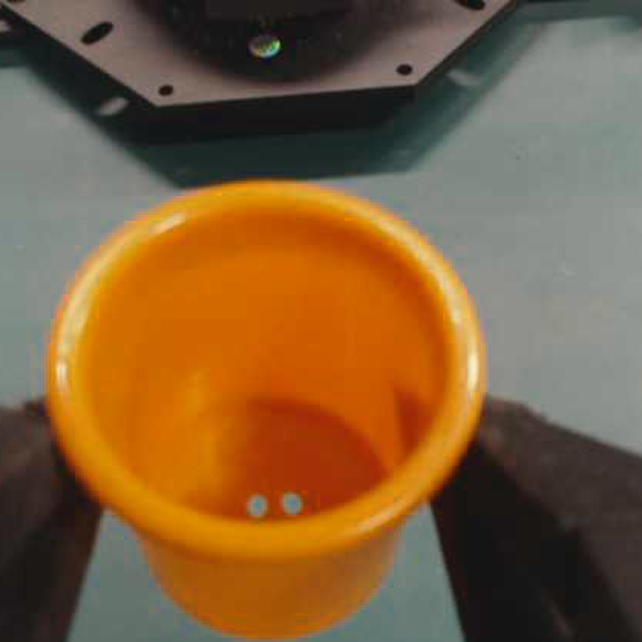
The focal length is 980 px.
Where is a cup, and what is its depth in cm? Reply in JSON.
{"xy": [265, 368], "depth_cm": 15.8}
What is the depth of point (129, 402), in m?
0.14
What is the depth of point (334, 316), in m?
0.15
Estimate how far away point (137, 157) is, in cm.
33.6
